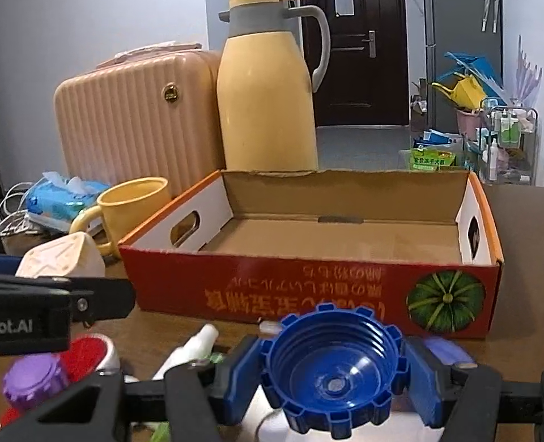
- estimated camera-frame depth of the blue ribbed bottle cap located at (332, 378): 5.2 in
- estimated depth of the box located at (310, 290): 12.7 in
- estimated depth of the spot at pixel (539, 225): 18.2 in
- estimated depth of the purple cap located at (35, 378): 9.8 in
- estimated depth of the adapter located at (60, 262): 7.0 in
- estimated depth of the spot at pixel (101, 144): 26.0 in
